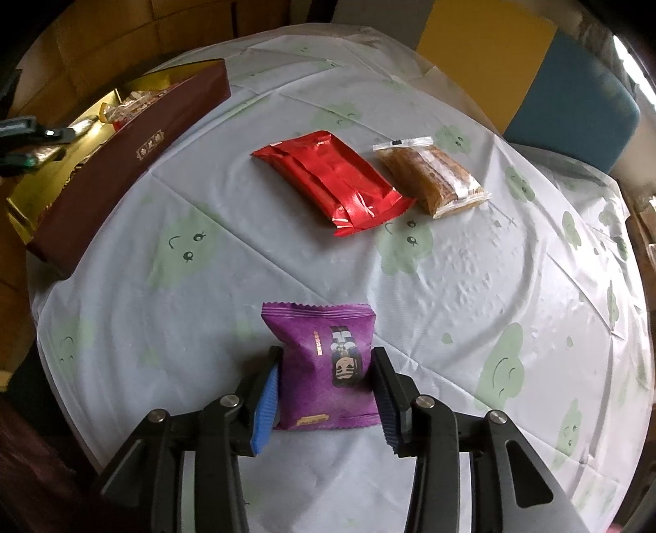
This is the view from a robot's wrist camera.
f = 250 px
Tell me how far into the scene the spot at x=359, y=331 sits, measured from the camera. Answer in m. 0.112 m
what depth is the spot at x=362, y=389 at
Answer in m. 0.107 m
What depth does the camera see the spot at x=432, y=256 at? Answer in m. 0.162 m
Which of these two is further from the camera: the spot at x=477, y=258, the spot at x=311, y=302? The spot at x=477, y=258
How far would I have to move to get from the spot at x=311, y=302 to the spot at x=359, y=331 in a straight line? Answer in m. 0.039 m
